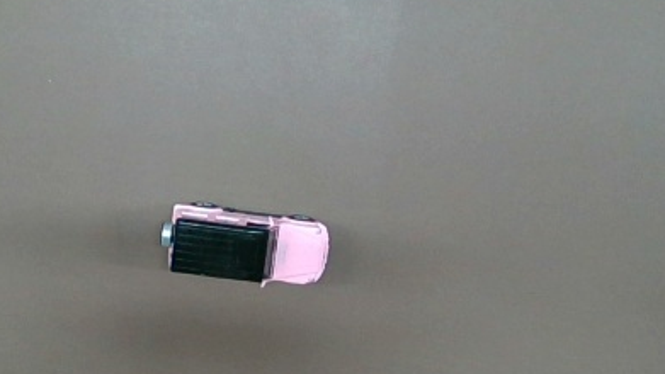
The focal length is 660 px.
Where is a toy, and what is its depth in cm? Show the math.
Location: (215, 242)
Edges: (162, 234), (328, 256)
Span in the image = sqrt((328 - 162)^2 + (256 - 234)^2) = 167 px
Physical span: about 12.8 cm
Depth = focal length * physical span / span in the image = 660 * 12.8 / 167 = 50.6 cm
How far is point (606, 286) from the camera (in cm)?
54.9
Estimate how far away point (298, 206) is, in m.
0.54
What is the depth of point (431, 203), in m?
0.54
